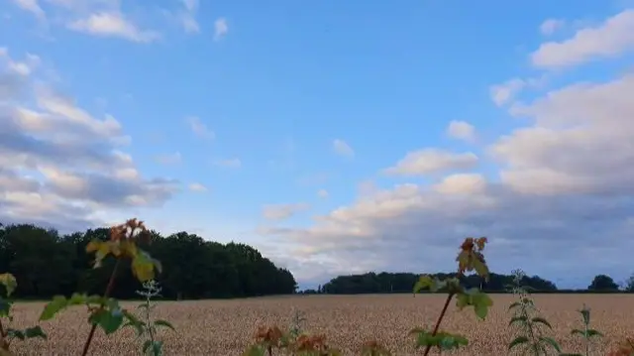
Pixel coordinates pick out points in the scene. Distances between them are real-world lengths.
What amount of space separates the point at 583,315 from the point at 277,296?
76.4 metres

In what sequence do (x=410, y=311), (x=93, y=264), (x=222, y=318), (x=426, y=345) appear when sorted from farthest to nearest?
(x=410, y=311) → (x=222, y=318) → (x=426, y=345) → (x=93, y=264)

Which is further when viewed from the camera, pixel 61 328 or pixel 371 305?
pixel 371 305

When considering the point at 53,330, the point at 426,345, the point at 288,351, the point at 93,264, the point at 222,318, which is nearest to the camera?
the point at 93,264

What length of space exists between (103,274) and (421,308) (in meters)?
41.2

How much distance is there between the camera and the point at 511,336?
23.9 metres

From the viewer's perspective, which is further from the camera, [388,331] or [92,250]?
[388,331]

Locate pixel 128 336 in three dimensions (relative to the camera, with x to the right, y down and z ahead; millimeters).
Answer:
(-5591, 4696, 23469)

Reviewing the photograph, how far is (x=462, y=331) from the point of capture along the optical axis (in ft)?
85.7

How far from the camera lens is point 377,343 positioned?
2455mm

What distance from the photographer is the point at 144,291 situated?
2377 mm

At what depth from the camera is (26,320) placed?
3191 cm

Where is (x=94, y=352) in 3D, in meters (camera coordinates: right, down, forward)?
(-5.45, 4.27, 19.41)

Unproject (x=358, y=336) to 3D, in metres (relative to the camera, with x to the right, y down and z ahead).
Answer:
(1.30, 5.03, 25.12)

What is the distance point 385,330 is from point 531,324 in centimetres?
2499

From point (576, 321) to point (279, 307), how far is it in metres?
43.9

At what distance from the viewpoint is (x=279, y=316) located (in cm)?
3784

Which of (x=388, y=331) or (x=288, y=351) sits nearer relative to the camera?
(x=288, y=351)

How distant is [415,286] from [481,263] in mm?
185

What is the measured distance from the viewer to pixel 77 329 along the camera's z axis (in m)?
27.0

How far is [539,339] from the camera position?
2.80 meters

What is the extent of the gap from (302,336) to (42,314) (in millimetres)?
848

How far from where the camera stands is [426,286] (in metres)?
2.00
